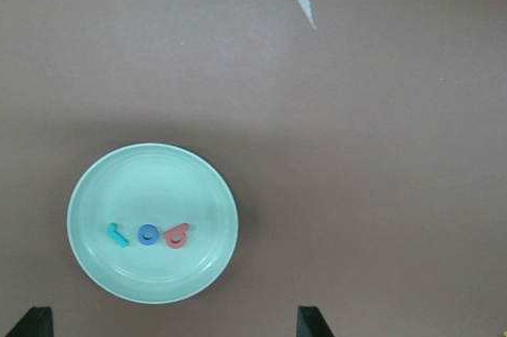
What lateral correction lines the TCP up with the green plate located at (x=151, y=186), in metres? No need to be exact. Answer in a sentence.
Measured left/right from the fingertips, the green plate located at (x=151, y=186) sits 0.05 m to the left.

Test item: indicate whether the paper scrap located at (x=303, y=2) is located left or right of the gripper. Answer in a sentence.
Horizontally, the paper scrap located at (x=303, y=2) is offset from the gripper to the right.

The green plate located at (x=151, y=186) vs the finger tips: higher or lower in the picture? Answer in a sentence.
The green plate located at (x=151, y=186) is higher in the picture.

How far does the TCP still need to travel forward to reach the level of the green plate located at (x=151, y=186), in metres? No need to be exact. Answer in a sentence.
To be level with the green plate located at (x=151, y=186), the gripper must still advance 0.33 m.

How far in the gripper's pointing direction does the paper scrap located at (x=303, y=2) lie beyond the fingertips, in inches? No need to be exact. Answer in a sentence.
Measured along the approach axis, the fingertips are short of the paper scrap located at (x=303, y=2) by 12 in.

